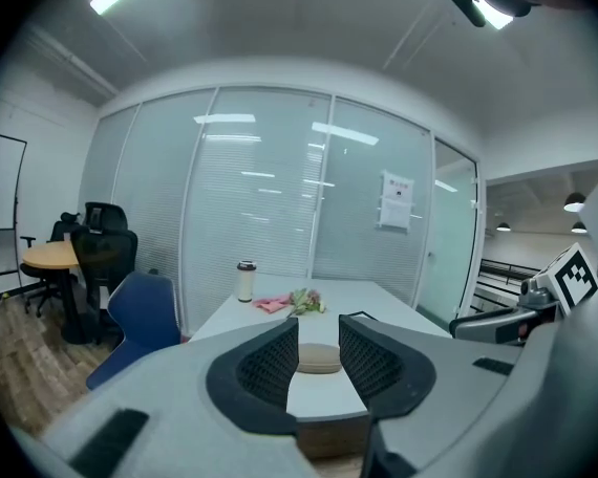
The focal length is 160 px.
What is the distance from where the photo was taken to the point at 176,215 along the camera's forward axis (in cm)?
116.1

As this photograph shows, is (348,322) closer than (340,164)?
Yes

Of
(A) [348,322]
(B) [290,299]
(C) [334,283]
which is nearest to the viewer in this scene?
(A) [348,322]

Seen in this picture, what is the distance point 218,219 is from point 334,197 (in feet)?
3.000

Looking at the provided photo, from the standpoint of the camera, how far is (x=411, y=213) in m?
1.217

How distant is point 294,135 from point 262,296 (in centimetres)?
119.6

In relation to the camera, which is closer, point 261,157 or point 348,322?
point 348,322

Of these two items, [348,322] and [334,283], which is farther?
[334,283]

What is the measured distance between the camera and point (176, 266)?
3.897 ft

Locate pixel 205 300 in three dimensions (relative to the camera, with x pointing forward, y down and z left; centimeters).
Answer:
(121.6, 51.9, 80.6)

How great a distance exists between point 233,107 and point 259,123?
0.324 meters

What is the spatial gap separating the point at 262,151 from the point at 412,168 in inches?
52.74

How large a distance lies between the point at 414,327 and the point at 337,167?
46.57 inches

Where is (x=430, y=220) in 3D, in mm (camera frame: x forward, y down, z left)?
(1213, -177, -1242)

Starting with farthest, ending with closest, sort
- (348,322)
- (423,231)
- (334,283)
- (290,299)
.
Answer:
(423,231)
(334,283)
(290,299)
(348,322)

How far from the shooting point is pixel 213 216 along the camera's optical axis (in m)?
1.172

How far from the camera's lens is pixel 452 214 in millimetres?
1307

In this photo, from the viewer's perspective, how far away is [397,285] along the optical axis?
4.125ft

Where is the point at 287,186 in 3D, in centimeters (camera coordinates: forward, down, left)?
(117.3, -40.3, 8.7)

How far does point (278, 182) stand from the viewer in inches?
46.08

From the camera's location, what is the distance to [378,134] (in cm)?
116.4

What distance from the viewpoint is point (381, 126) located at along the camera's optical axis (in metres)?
1.159

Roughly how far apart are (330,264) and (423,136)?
1609mm
